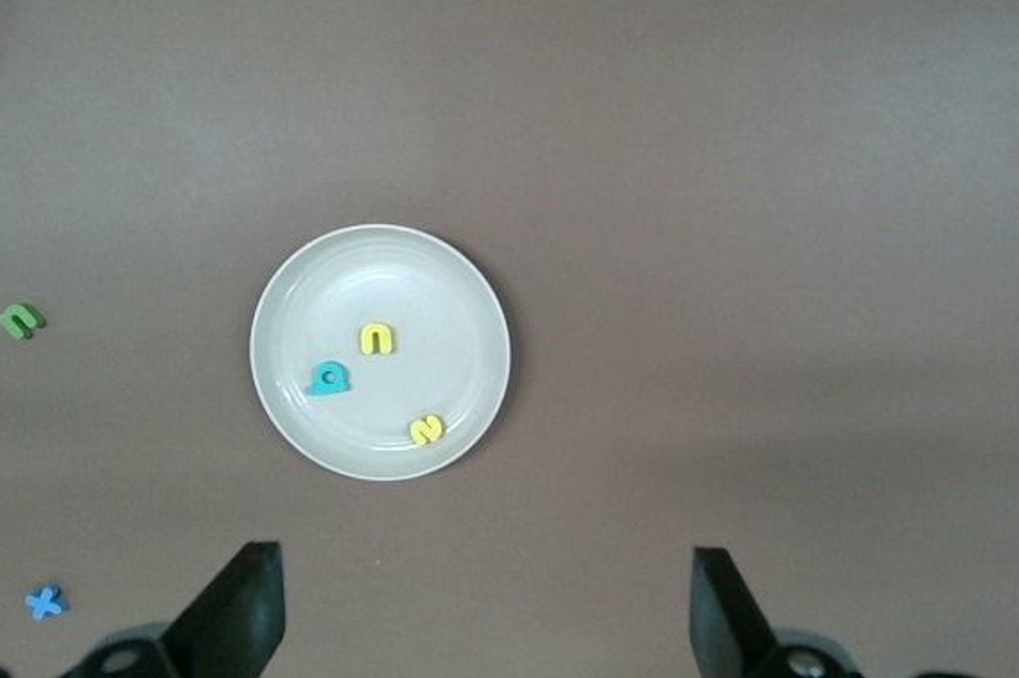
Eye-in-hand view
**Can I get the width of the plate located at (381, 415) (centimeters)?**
19.9 centimeters, roughly.

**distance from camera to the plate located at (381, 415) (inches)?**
Looks like 21.8 inches.

